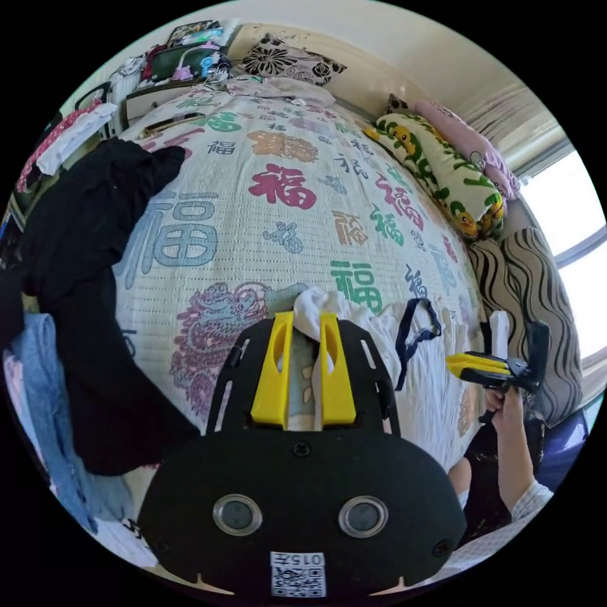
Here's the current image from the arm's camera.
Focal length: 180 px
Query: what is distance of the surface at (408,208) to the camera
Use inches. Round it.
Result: About 20 in.
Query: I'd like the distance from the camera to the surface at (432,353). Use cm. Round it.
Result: About 35 cm.
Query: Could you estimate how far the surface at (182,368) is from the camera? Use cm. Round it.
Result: About 17 cm.
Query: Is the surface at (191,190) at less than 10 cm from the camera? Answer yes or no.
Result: No.
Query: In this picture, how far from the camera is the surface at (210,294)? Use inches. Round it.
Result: About 8 in.
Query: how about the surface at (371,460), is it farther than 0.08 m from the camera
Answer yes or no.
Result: No.
